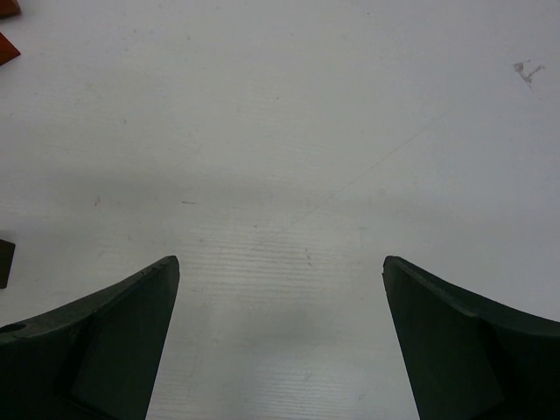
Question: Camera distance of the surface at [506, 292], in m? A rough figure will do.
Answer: roughly 0.26 m

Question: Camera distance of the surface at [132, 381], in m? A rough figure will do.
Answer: roughly 0.10 m

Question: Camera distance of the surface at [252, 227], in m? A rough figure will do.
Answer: roughly 0.25 m

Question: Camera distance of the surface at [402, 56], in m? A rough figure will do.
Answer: roughly 0.31 m

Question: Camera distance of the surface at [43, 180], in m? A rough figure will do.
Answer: roughly 0.24 m

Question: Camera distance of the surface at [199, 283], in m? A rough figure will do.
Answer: roughly 0.23 m

